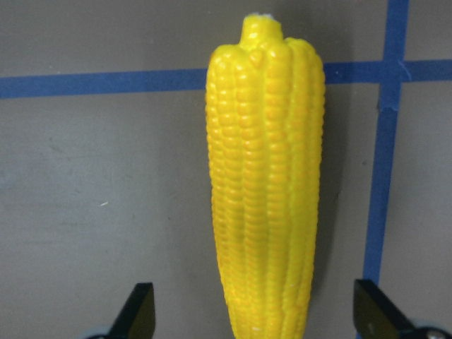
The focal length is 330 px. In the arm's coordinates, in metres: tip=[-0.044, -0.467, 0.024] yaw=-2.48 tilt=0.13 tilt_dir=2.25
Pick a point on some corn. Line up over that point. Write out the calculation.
Corn: pixel (265, 84)
Spot straight below the gripper: (251, 288)
Offset right in the image ~ 0.003 m
Offset up in the image ~ 0.097 m
Image right, in the arm's axes = (cos(yaw), sin(yaw)) = (cos(-2.48), sin(-2.48)) = (-0.789, -0.614)
Image up, in the arm's axes = (-sin(yaw), cos(yaw)) = (0.614, -0.789)
Move = offset right * image right + offset up * image up = 0.003 * (-0.789, -0.614) + 0.097 * (0.614, -0.789) = (0.057, -0.078) m
New position = tip + move = (-0.044, -0.467) + (0.057, -0.078) = (0.013, -0.545) m
Distance to move = sqrt(0.057**2 + (-0.078)**2) = 0.097 m
Lined up already (within 0.02 m)? 0.097 >= 0.02, so no
